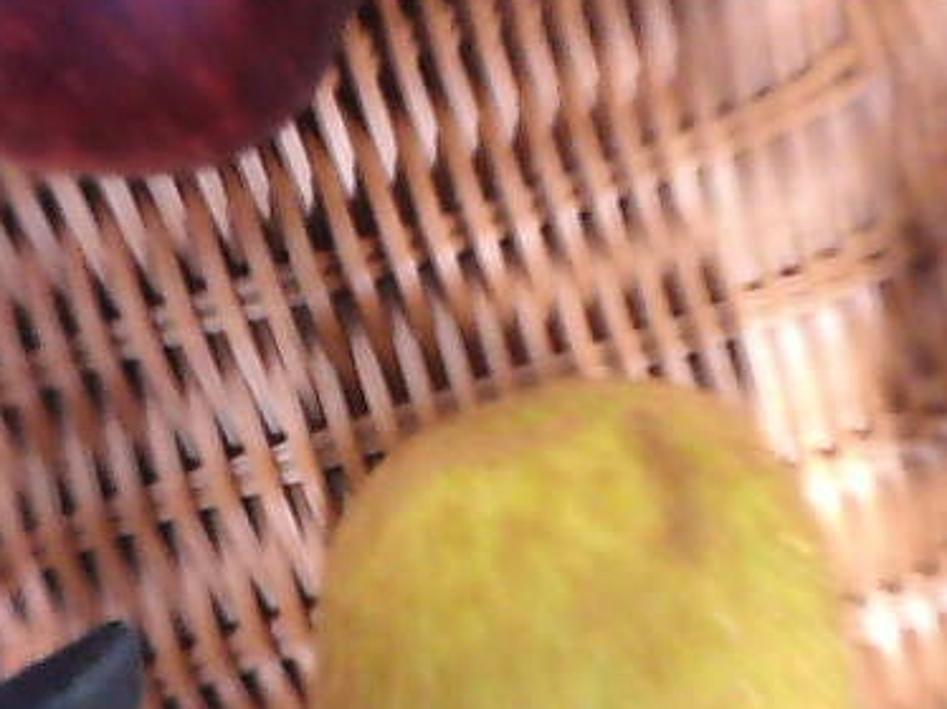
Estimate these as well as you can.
Operator: How far would my fingertips travel in a straight line to get to the basket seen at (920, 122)? Reply in plain English.
Robot: The fingertips are 2.8 inches from the basket.
